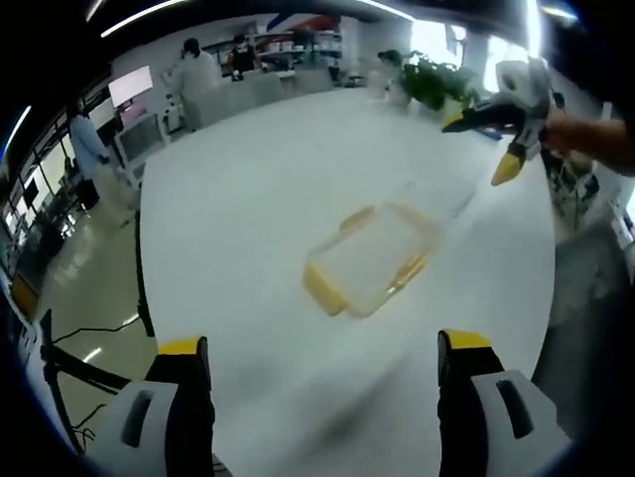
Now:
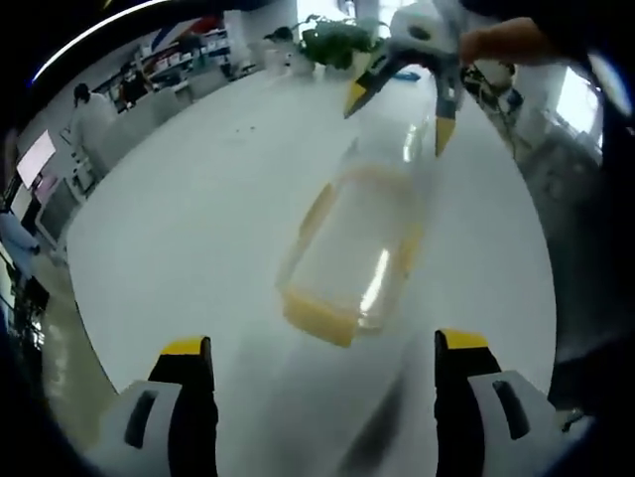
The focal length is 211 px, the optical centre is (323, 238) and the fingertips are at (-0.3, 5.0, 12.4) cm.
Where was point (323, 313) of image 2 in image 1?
[326, 284]
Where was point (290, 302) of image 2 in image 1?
[308, 270]
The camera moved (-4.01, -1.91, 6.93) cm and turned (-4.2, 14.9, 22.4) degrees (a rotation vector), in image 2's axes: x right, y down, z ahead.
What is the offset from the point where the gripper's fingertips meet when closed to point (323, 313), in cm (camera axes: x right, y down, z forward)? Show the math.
Match in image 1: (326, 284)
Lens distortion: small
With the camera's turn undone = (326, 284) rotated by (4.2, -14.9, -22.4) degrees = (287, 275)
Disparity in y = 275 - 313 = -38 px
Pixels from centre = 275 - 238 = 37 px
Depth = (focal length · move down - pixels from centre · move ahead) / disparity = (211 · (-1.91) - 37 · 6.93) / (-38) = (-403.01 - 256.41) / (-38) = -659.42 / (-38) = 17.4 cm
Right of the camera ≈ 0.0 cm
Down from the camera ≈ 6.4 cm
From the fingertips = (right, down, depth) - fingertips = (0.0, 6.4, 17.4) - (-0.3, 5.0, 12.4) = (0.3, 1.4, 5.0) cm
Between the fingers? no
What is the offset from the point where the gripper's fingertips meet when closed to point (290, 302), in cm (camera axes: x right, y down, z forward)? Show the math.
Match in image 1: (308, 270)
Lens distortion: too large to triangulate
Depth ≈ 18.9 cm
Right of the camera ≈ -3.1 cm
Down from the camera ≈ 5.9 cm
From the fingertips = (right, down, depth) - fingertips = (-3.1, 5.9, 18.9) - (-0.3, 5.0, 12.4) = (-2.8, 0.9, 6.5) cm
Between the fingers? no
